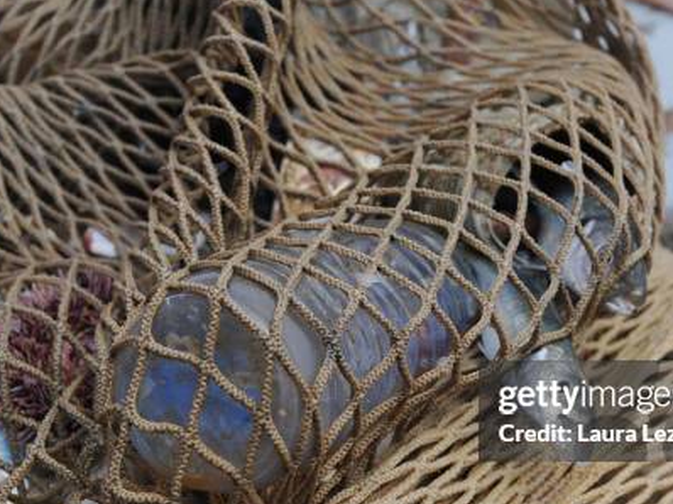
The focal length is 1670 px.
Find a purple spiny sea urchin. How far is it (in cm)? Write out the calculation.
Location: (43, 347)
Edges: (16, 435), (90, 271)
Apparent size = √((90 − 16)² + (435 − 271)²) = 180 px
Physical size ≈ 7.5 cm
Depth = focal length × physical size / apparent size = 1670 × 7.5 / 180 = 69.6 cm
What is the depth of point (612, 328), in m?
0.74
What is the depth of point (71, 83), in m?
0.82
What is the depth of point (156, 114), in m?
0.80
